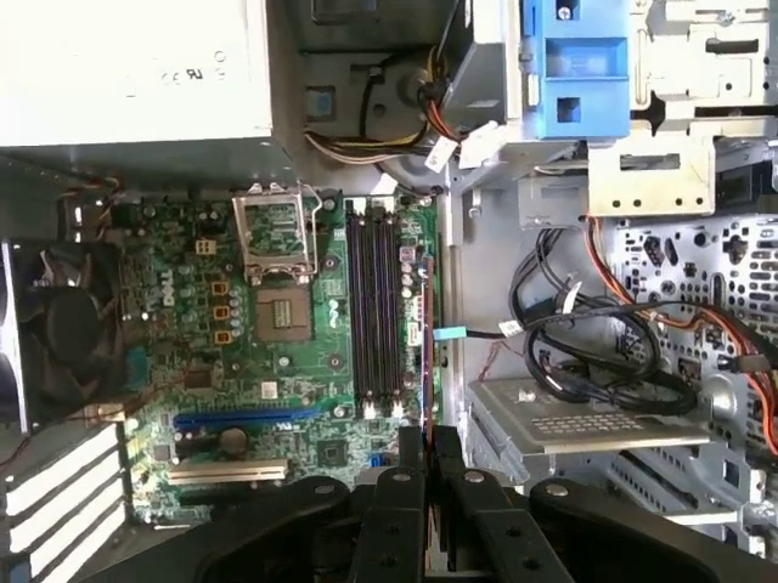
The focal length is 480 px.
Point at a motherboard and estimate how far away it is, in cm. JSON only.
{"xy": [280, 371], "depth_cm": 36.5}
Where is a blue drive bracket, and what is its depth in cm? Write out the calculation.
Position in the image: (576, 43)
Endpoints: (525, 69), (629, 69)
Size in the image = 629 - 525 = 104 px
True size ~ 4.4 cm
Distance = focal length * true size / size in the image = 480 * 4.4 / 104 = 20.3 cm
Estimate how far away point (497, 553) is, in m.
0.082
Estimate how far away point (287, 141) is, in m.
0.253
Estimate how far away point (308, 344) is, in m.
0.364
